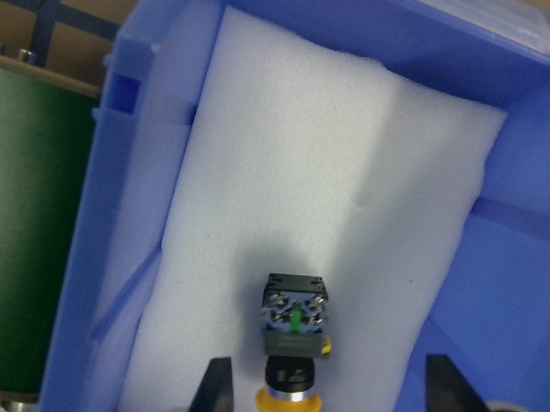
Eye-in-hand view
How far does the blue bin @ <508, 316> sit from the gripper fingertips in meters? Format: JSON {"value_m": 0.107}
